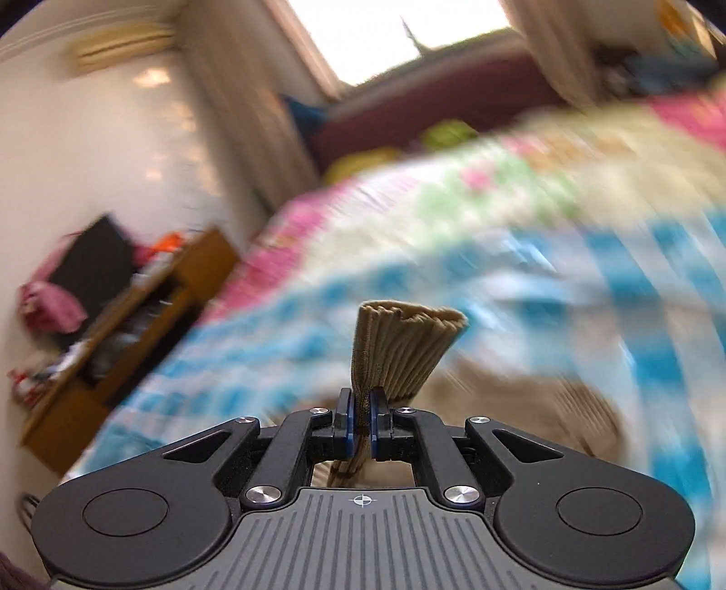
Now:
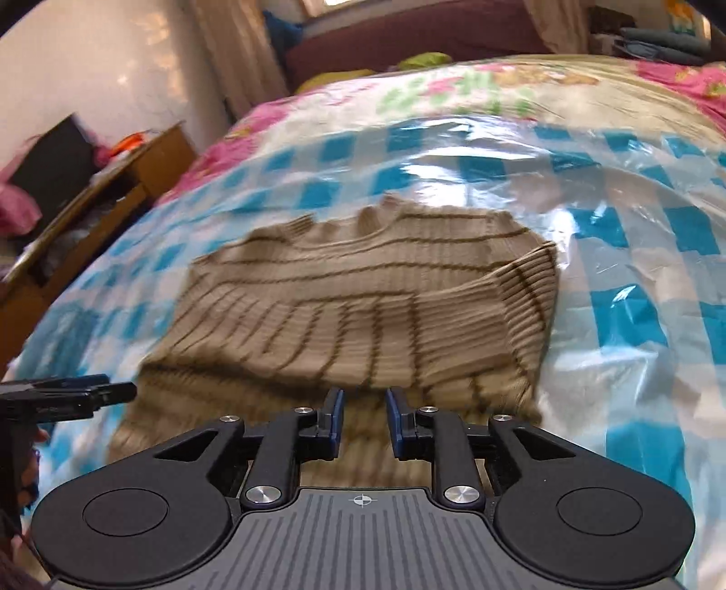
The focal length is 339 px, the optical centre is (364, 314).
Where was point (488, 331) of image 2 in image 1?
hidden
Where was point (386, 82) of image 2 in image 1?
[423, 177]
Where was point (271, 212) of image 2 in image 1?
[337, 360]
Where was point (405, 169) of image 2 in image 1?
[471, 310]
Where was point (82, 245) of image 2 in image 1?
[132, 350]
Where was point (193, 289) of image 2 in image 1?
hidden
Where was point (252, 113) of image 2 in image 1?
[290, 214]
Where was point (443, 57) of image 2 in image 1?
[466, 131]
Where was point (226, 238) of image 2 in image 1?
[296, 389]
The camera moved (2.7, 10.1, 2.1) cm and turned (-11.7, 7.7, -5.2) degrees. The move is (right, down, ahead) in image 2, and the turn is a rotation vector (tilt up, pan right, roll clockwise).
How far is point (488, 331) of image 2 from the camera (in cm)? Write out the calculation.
Match in image 1: hidden, so can't triangulate
Depth ~ 19.5 cm
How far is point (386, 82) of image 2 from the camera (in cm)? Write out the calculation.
Match in image 1: (423, 177)
Lens distortion: too large to triangulate
Depth ~ 82.7 cm
